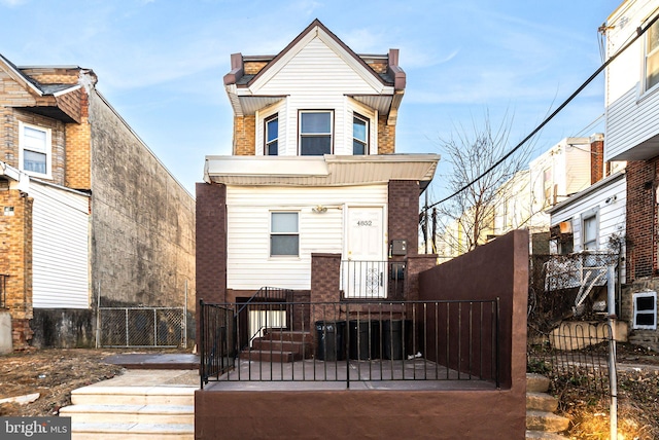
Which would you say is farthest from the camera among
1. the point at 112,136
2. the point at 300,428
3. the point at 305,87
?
the point at 112,136

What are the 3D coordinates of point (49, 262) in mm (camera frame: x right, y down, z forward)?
(-7661, 1171, 13258)

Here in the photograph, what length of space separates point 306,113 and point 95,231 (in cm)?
825

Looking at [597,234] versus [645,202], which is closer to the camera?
[645,202]

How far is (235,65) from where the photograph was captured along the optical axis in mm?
13195

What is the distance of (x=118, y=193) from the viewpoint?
1753 cm

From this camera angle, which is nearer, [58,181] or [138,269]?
[58,181]

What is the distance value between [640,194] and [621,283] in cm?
222

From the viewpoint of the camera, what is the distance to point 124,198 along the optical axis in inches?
709

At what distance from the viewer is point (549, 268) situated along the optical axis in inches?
486

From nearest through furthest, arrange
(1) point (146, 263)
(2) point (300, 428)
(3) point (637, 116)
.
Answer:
(2) point (300, 428), (3) point (637, 116), (1) point (146, 263)

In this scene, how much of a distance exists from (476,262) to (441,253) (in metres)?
17.6

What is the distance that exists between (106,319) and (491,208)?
507 inches

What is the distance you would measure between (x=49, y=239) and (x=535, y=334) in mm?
12915

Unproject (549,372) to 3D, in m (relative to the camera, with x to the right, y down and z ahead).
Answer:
(3.11, 2.16, 6.84)

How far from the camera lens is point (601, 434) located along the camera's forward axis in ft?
18.5

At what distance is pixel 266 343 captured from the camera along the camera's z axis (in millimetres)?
9164

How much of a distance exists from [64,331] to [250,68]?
29.5 feet

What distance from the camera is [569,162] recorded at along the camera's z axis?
18.1m

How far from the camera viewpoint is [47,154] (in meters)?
14.5

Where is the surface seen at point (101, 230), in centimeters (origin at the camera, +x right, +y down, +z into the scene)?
(-757, 36, 1605)

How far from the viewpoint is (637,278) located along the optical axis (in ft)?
37.5
